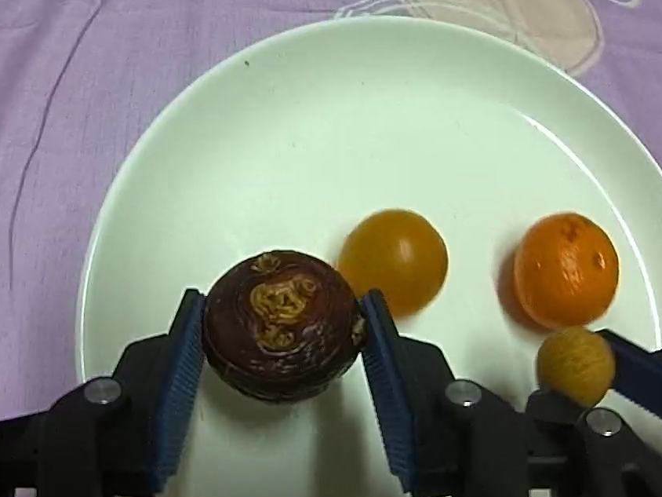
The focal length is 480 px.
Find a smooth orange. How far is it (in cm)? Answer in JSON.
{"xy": [565, 269], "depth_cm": 14.4}
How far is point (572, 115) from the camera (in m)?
0.199
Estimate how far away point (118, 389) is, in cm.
7.7
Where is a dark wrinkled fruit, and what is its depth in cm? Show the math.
Position in the image: (282, 323)
Opposite edges: (221, 377), (339, 275)
Size in pixels = √((339 − 221)² + (377 − 275)²) = 156 px
True size ≈ 3.8 cm
Distance from the camera = focal length × true size ÷ size in pixels = 480 × 3.8 ÷ 156 = 11.7 cm
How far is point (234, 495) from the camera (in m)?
0.122
